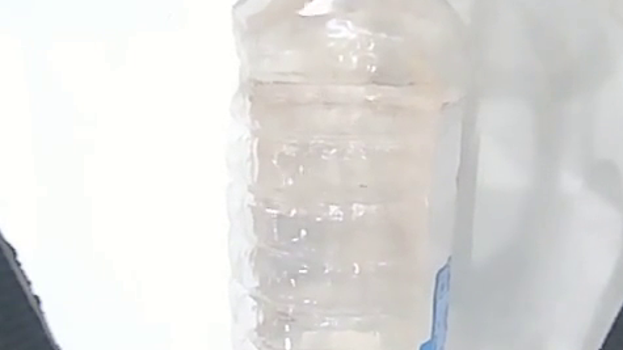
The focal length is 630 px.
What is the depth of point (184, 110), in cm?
21.0
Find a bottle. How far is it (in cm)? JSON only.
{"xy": [349, 104], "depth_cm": 14.2}
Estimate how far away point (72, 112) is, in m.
0.215
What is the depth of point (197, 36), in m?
0.200
